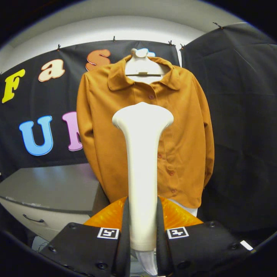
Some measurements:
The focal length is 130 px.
Q1. Between the grey cabinet at pixel (x=48, y=192) and the orange-brown buttoned shirt at pixel (x=187, y=127), which is further from where the shot was taken? Reply in plain English.
A1. Between the orange-brown buttoned shirt at pixel (x=187, y=127) and the grey cabinet at pixel (x=48, y=192), the one lying at greater depth is the orange-brown buttoned shirt.

Q2. I'd like the distance from the camera to the white garment steamer at pixel (x=142, y=161). Use centimeters. Reply in plain English.
A2. By my estimate, the white garment steamer at pixel (x=142, y=161) is 13.2cm from the camera.

Q3. From where this photo was taken, how far away is the point at (x=180, y=144)? Use centimeters. Reply in plain English.
A3. The distance from the camera to the point at (x=180, y=144) is 40.3cm.

